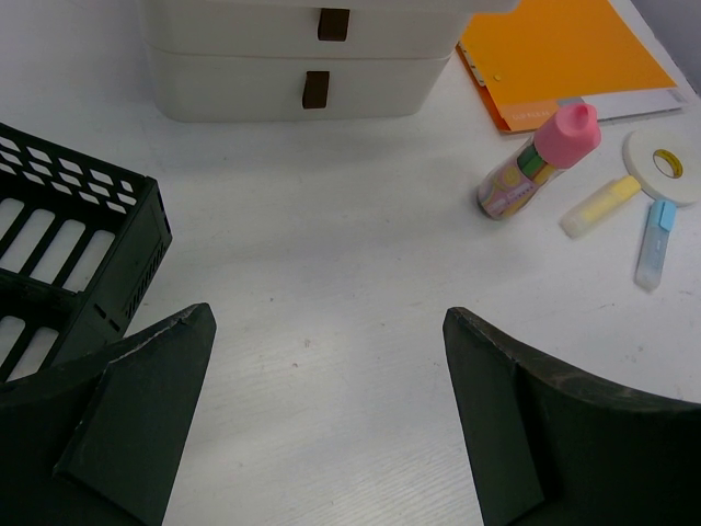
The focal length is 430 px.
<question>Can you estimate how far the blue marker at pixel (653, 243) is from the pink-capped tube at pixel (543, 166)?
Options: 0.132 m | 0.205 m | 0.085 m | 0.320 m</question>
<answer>0.205 m</answer>
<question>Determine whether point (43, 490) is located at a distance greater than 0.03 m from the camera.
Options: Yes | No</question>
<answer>Yes</answer>
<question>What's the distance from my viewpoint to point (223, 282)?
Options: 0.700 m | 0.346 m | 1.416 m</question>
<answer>0.346 m</answer>
